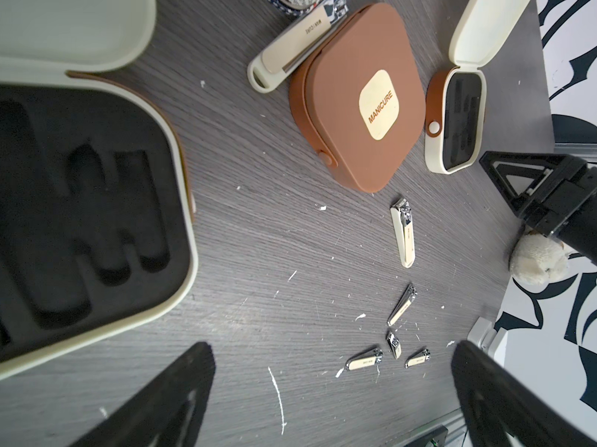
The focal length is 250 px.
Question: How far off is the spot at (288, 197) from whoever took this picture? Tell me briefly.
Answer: Roughly 7 inches.

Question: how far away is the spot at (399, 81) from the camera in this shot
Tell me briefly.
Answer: It's about 7 inches away.

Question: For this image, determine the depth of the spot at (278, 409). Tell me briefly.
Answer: I'd estimate 9 inches.

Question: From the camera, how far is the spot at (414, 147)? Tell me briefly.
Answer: Depth: 10 inches.

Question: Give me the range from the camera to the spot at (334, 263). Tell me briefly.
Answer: Roughly 9 inches.

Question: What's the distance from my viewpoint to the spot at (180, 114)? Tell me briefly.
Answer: I'd say 6 inches.

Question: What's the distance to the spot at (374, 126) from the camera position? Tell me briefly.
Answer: Its depth is about 7 inches.

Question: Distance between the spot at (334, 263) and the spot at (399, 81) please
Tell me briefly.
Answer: I'd say 6 inches.

